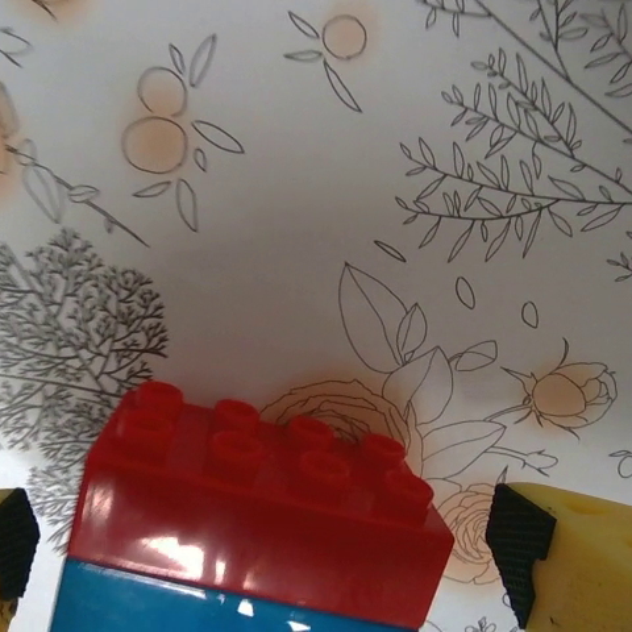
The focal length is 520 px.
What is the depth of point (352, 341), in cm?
11.1
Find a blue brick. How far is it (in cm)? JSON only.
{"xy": [228, 599], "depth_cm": 8.6}
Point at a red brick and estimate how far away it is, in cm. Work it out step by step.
Location: (266, 481)
Edges: (86, 464), (451, 545)
Span in pixels = sqrt((451 - 86)^2 + (545 - 464)^2) = 374 px
True span: about 6.3 cm
Depth = focal length * true span / span in pixels = 520 * 6.3 / 374 = 8.8 cm
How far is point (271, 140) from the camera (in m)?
0.10
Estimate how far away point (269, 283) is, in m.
0.11
